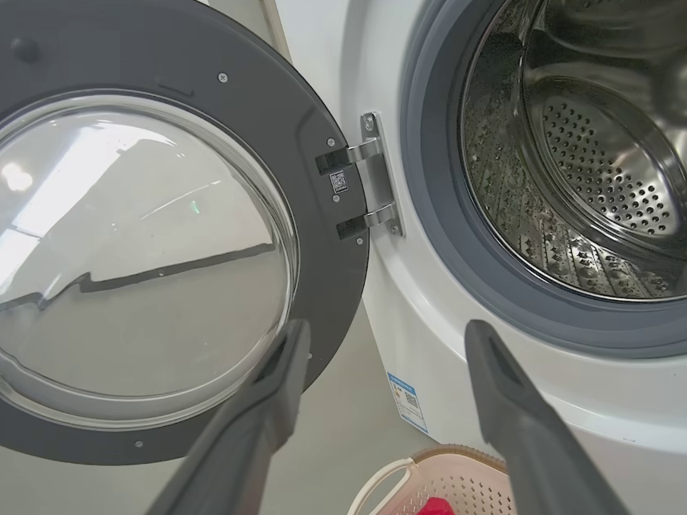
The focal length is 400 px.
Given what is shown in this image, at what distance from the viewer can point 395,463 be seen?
0.424 metres

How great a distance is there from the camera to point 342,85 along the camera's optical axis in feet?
1.287

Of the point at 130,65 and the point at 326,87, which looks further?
the point at 326,87

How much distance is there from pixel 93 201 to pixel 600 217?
0.622 m

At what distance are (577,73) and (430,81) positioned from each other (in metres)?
0.297

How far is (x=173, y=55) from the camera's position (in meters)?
0.325

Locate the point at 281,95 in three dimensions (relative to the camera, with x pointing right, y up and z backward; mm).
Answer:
(-54, 145, -360)

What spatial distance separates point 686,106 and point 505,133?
0.721 ft

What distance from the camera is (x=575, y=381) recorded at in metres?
0.340

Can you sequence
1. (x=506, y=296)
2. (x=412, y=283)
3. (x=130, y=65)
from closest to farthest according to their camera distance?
1. (x=130, y=65)
2. (x=506, y=296)
3. (x=412, y=283)

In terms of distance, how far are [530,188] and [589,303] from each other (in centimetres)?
27.4

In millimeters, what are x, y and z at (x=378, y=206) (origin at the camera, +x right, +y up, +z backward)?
(41, 54, -429)

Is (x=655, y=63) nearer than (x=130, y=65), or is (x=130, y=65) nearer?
(x=130, y=65)

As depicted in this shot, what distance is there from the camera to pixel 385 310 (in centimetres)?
51.9

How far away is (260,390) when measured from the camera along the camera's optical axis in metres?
0.079

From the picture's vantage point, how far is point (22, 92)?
299 mm

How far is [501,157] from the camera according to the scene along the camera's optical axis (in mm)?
573

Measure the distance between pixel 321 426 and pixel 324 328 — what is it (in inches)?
13.90

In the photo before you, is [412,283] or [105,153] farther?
[412,283]

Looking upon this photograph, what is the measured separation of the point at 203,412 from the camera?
40.7 cm

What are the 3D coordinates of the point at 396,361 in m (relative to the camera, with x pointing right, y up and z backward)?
(0.080, -0.155, -0.564)

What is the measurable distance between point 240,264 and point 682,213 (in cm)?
55.7

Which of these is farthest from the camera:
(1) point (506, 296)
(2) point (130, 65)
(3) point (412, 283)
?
(3) point (412, 283)
